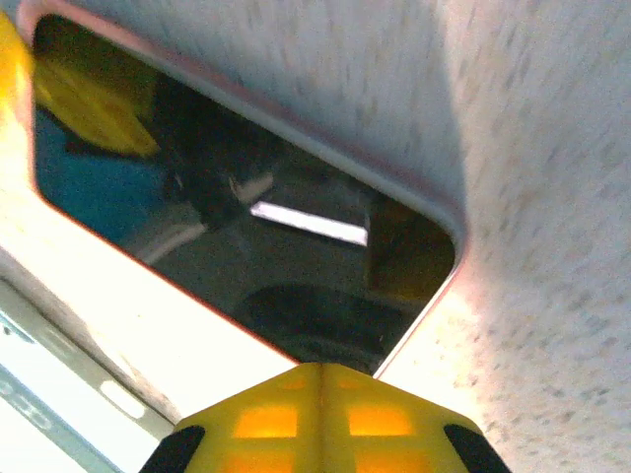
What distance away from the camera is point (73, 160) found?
0.464ft

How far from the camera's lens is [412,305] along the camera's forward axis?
0.120m

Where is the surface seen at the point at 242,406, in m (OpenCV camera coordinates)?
(-0.014, 0.030, 0.070)

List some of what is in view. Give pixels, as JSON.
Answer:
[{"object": "dark glass", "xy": [247, 236]}]

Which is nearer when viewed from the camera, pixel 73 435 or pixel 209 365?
pixel 209 365

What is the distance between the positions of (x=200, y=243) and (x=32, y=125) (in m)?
0.077

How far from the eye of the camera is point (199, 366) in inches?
6.53

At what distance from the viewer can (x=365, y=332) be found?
0.426 ft

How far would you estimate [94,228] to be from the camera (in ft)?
0.503

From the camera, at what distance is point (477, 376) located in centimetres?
12.4

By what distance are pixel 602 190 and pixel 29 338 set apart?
24.2 centimetres

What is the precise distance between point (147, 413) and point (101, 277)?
0.070 metres

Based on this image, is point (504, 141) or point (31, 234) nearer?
point (504, 141)

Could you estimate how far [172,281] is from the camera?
5.94 inches

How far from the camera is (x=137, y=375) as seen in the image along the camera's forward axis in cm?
18.3

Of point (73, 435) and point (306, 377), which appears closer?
point (306, 377)

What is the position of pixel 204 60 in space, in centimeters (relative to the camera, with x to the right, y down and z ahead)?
(-3.4, -5.4, 11.6)

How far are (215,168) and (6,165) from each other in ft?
0.346
